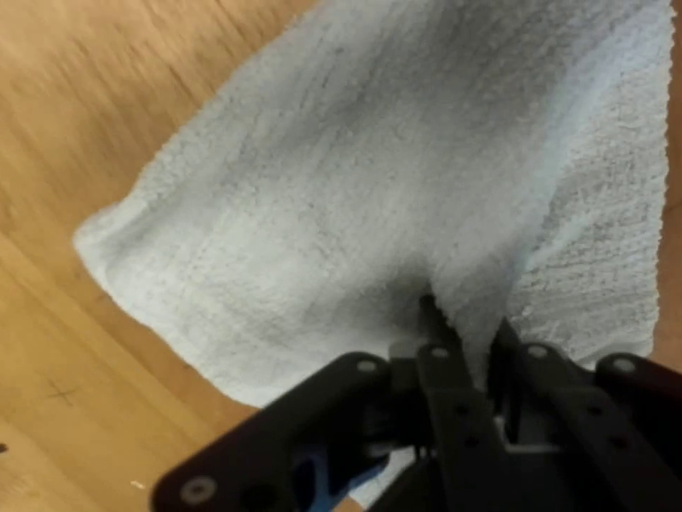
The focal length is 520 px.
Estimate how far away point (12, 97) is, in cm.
15.9
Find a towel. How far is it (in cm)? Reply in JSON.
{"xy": [306, 207], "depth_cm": 15.7}
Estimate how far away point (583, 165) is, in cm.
14.5
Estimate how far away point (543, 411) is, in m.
0.10
